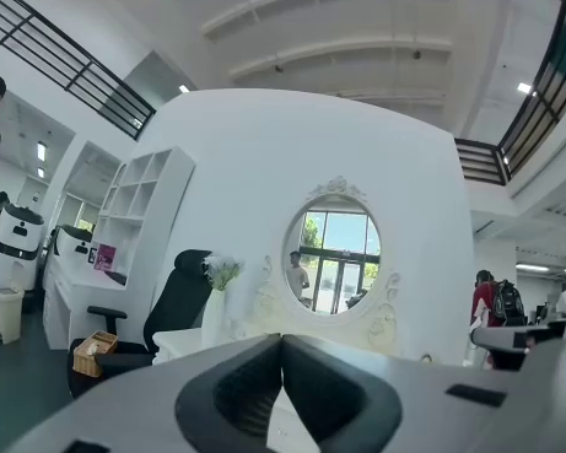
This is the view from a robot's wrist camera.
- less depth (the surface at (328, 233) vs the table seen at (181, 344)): The table seen at (181, 344)
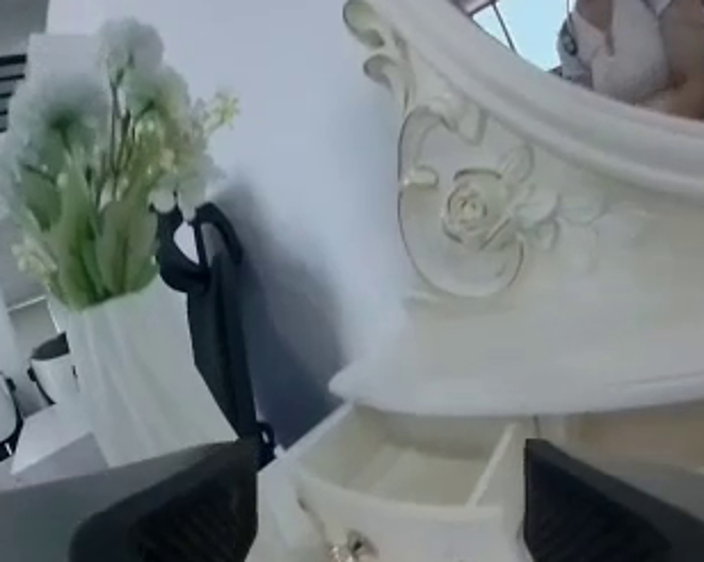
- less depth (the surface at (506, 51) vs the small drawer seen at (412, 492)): The surface at (506, 51)
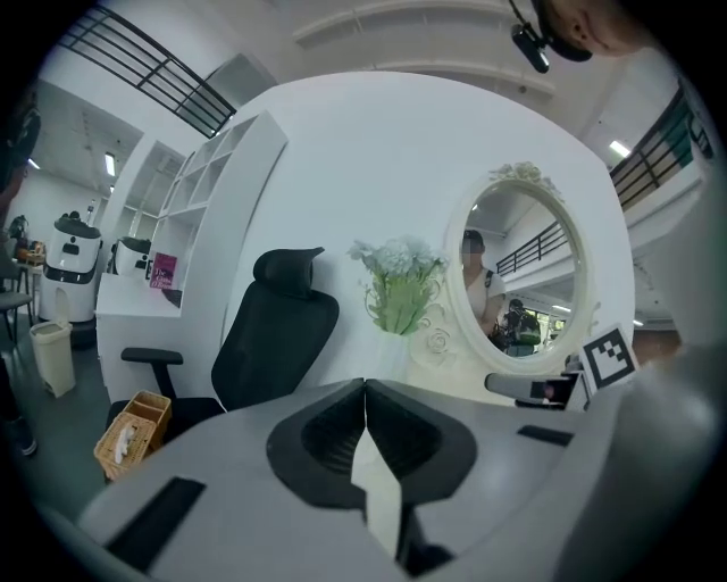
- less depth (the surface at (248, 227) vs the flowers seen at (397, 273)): The flowers seen at (397, 273)
